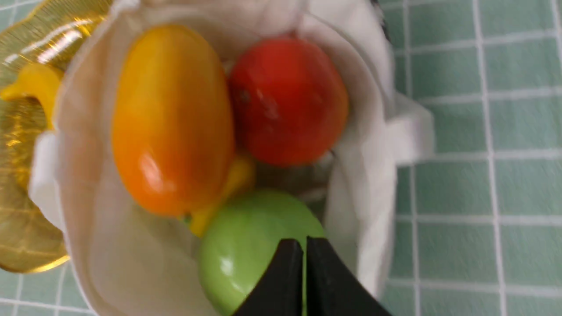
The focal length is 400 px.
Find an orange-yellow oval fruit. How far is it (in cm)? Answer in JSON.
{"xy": [172, 137], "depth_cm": 18.2}
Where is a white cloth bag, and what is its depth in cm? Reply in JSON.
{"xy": [131, 247], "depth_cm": 22.9}
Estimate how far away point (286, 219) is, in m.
0.221
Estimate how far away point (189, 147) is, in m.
0.184
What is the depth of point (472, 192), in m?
0.259
